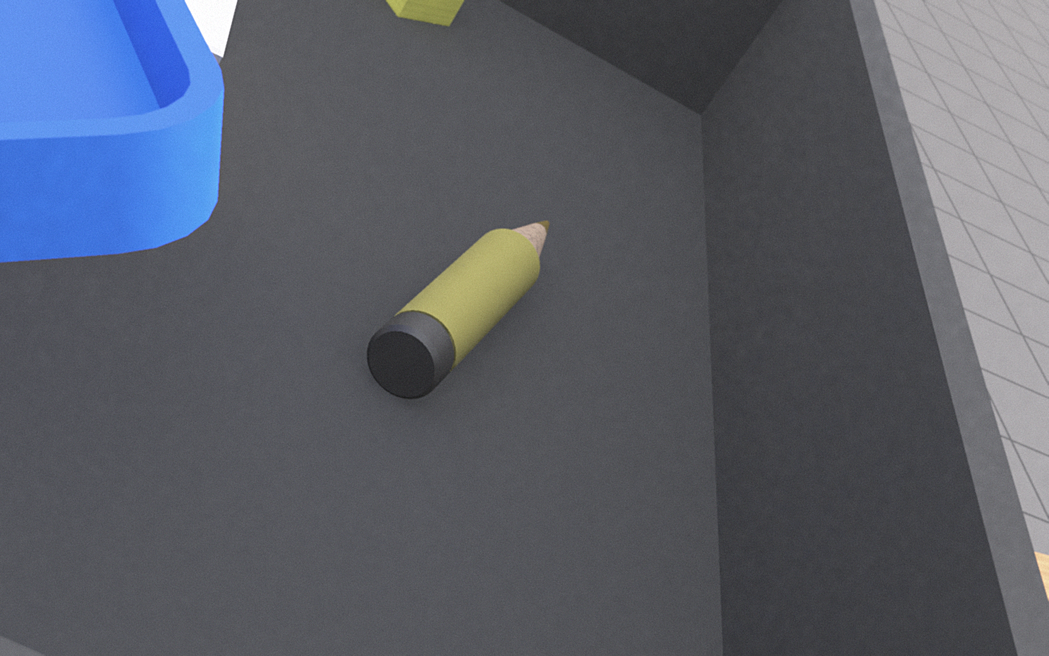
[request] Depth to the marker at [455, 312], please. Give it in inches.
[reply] It's about 13.0in away.
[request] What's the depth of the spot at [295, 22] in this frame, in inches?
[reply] Around 16.7in.
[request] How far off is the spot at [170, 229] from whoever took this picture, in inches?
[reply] I'd say 8.8in.
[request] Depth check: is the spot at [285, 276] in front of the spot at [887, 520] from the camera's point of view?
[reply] No
